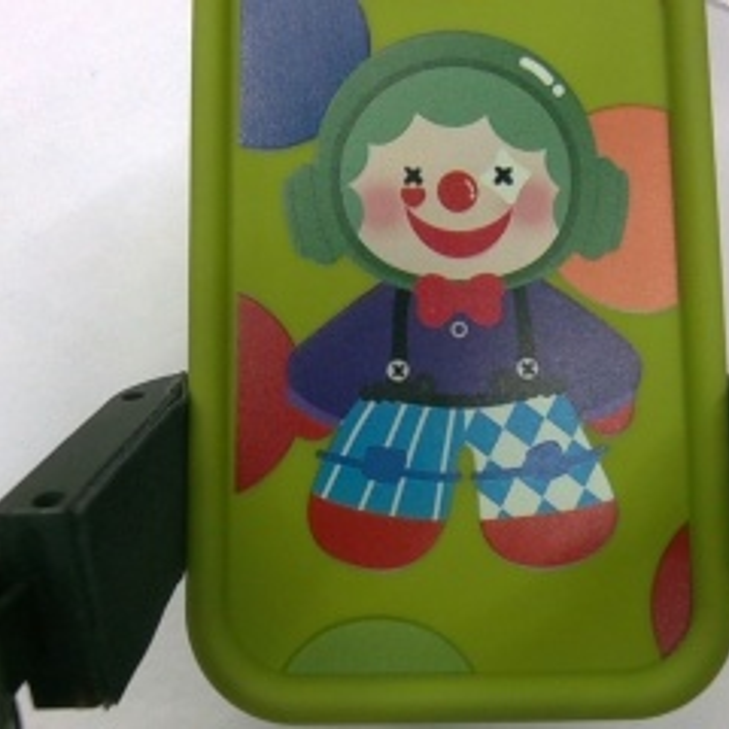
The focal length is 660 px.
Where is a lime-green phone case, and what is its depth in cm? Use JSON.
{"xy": [463, 539], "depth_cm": 8.2}
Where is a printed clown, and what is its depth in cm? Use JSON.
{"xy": [457, 189], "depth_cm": 8.5}
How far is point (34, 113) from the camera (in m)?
0.253
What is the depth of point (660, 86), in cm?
8.7
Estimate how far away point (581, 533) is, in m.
0.083
